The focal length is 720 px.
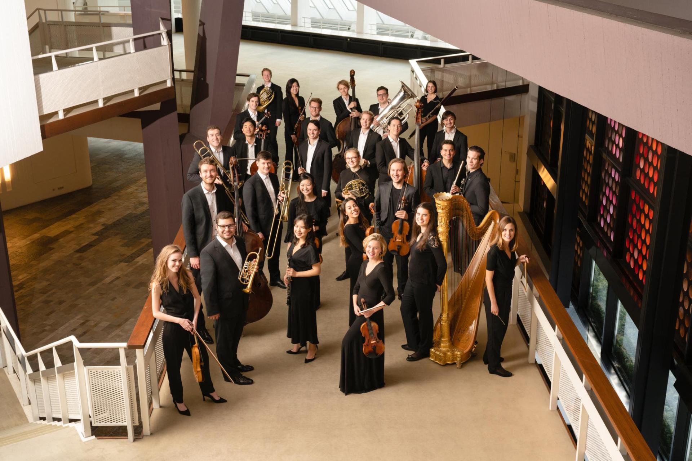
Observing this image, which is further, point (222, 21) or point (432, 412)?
point (222, 21)

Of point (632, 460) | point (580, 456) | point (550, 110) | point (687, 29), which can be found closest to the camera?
point (687, 29)

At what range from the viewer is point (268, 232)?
309 inches

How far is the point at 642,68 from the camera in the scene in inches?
99.0

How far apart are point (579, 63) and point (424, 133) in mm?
7789

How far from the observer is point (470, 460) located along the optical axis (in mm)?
5652

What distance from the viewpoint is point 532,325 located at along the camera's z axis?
6578 millimetres

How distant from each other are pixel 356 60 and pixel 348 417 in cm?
2029

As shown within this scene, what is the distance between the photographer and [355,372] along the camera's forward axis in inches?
249

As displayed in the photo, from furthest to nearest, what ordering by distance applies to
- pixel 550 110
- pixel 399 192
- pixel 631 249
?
pixel 550 110 → pixel 631 249 → pixel 399 192

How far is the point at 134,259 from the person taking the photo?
53.6 ft

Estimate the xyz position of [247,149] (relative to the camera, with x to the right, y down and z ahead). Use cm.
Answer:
(-116, -95, 844)

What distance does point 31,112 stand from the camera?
8.92 metres

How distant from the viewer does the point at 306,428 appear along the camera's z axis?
600 cm

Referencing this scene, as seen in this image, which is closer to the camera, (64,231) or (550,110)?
(550,110)

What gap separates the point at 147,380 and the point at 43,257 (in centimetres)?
1164

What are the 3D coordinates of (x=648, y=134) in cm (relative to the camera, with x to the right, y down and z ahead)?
(106, -34, 251)

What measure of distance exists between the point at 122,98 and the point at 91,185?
34.4 feet

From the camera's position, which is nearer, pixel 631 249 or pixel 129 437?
pixel 129 437

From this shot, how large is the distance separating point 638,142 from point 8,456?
24.4 ft

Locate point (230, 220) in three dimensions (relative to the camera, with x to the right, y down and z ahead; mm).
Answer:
(-972, -86, 6012)

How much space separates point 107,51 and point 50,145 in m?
4.90

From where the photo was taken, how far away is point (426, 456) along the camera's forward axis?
569 cm
